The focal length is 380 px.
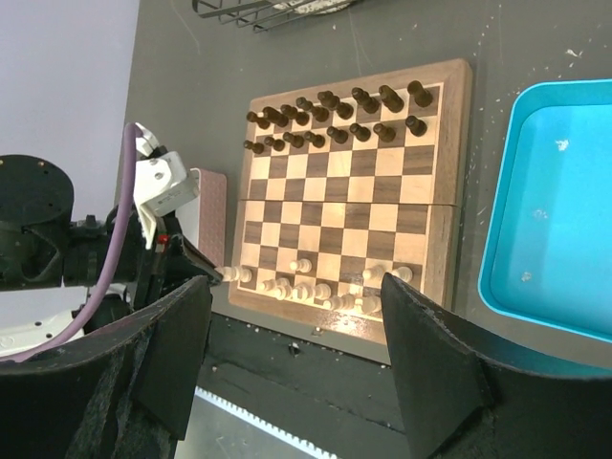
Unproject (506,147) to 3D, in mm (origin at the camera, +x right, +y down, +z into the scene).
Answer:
(162, -69, 301)

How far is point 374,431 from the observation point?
395 millimetres

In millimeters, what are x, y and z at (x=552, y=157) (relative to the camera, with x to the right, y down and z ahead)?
(216, -66, 324)

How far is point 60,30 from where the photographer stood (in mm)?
721

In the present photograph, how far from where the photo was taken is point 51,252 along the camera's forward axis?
0.278 m

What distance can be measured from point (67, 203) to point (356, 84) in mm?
317

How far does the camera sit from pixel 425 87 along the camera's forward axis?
0.375 metres

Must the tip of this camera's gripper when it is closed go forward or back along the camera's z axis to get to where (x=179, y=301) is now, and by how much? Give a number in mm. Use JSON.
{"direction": "back", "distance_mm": 38}

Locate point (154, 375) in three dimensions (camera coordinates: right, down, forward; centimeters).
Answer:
(-3.7, 3.4, 9.0)

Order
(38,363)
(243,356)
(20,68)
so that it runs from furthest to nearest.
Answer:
1. (20,68)
2. (243,356)
3. (38,363)

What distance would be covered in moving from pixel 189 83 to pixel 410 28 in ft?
1.324

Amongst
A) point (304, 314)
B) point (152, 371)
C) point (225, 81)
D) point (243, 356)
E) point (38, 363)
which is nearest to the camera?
point (38, 363)

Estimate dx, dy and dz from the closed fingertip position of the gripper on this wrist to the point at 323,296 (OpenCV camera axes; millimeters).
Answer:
(23, 51, 267)

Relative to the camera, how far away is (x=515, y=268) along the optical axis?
33.4cm

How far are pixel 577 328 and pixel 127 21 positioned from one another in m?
0.966

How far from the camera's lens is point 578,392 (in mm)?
45

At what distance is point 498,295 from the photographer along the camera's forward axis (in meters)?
0.340

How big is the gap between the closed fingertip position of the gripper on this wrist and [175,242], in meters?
0.217

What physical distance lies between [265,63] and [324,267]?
323 mm

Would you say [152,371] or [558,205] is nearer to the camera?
[152,371]

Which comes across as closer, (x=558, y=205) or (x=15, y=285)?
(x=15, y=285)

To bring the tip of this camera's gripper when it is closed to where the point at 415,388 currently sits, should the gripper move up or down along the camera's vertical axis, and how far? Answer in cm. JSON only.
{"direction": "down", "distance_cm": 2.4}

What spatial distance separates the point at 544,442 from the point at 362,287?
1.128 ft

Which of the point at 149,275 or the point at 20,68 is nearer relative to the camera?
the point at 149,275

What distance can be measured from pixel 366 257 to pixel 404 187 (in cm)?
8.2

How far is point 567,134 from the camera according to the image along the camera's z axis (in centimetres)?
31.9

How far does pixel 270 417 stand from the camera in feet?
1.571
